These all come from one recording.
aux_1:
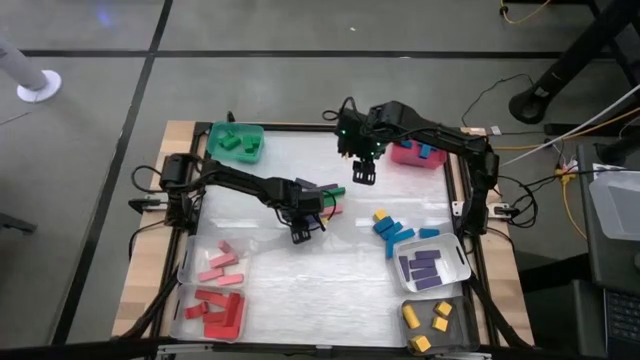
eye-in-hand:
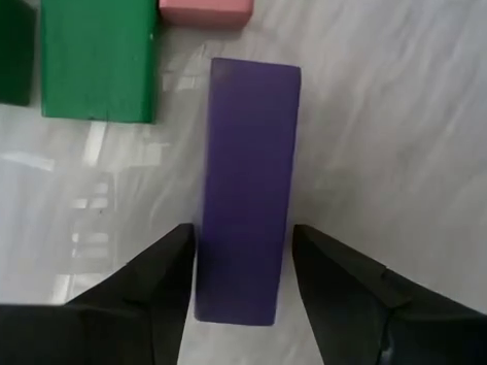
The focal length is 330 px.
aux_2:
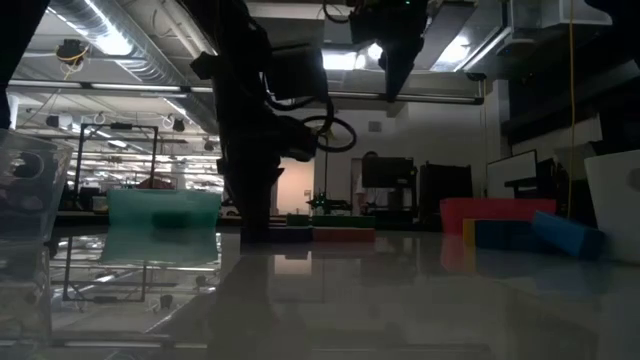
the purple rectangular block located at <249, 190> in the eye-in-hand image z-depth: 88 mm
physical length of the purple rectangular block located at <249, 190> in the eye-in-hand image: 71 mm
